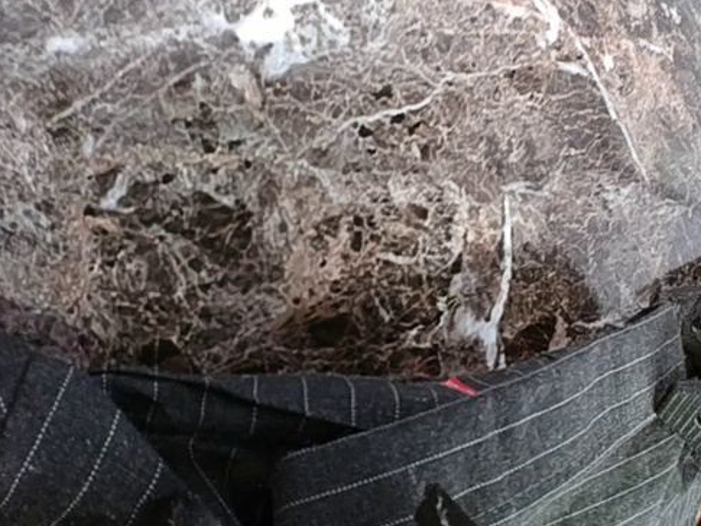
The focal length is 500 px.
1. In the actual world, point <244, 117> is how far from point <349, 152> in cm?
3.1 cm
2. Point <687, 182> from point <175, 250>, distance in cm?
26.8 cm
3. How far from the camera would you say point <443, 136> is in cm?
15.1 cm
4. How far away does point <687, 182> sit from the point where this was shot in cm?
23.7 cm
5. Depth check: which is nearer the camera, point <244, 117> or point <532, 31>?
point <244, 117>
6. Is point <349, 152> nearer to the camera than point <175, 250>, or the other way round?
point <175, 250>
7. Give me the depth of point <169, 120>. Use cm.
11.3 cm
